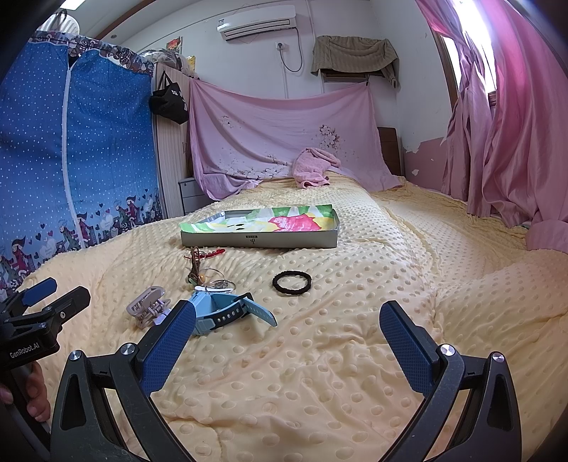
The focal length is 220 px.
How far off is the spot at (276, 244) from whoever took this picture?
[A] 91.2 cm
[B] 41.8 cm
B

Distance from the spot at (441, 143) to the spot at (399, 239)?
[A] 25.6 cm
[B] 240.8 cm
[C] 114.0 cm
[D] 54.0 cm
C

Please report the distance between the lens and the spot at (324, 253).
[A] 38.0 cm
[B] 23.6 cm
A

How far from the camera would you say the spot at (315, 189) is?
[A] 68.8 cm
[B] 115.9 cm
B

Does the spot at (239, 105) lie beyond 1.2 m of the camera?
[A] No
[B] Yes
B

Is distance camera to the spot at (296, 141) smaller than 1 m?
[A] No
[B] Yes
A

